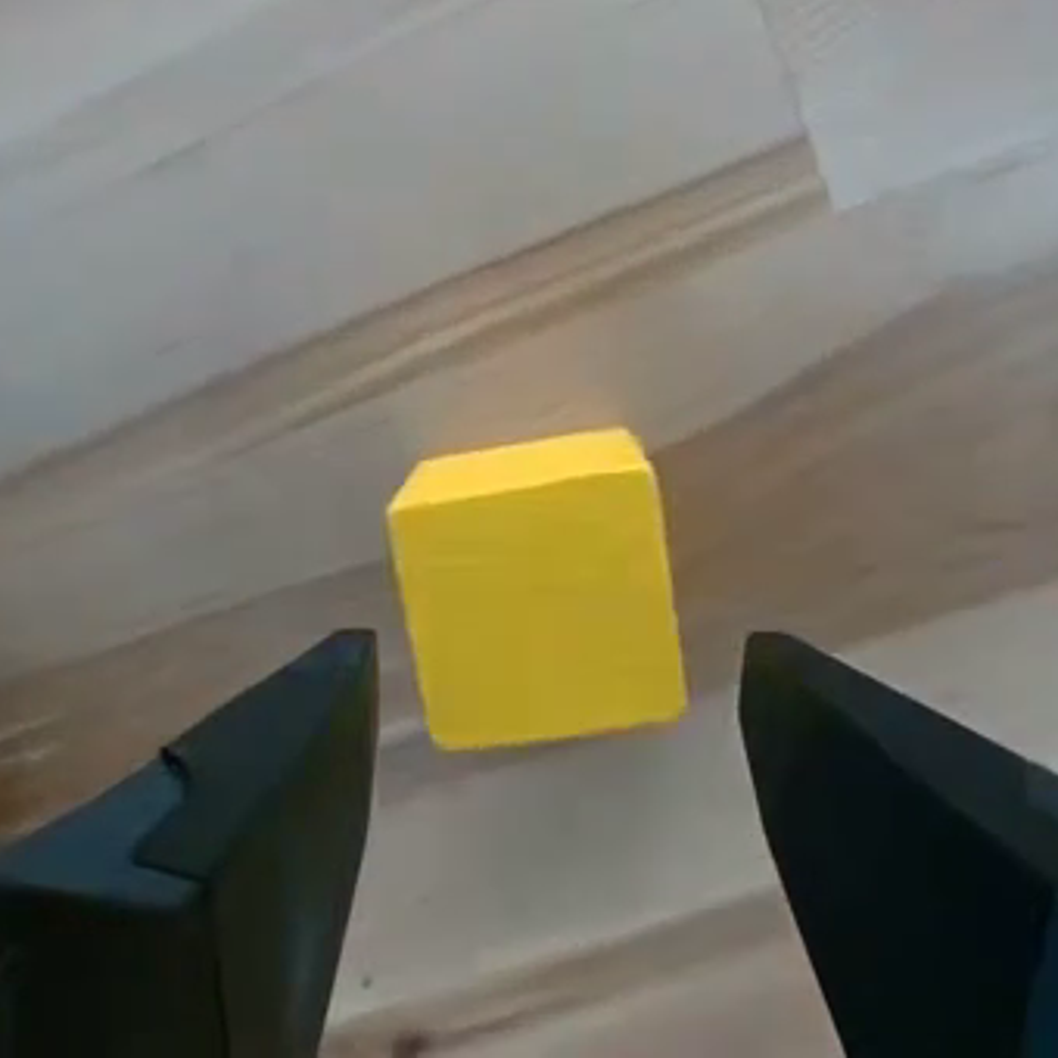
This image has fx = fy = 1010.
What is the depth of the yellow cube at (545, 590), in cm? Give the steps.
Real size ≈ 2.9 cm
Endpoints: (402, 612), (670, 571)
Size in the image = √((670 - 402)² + (612 - 571)²) = 271 px
Depth = focal length · real size / size in the image = 1010 · 2.9 / 271 = 10.8 cm
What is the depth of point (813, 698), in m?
0.09
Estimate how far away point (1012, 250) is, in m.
0.13
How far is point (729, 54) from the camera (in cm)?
12.4
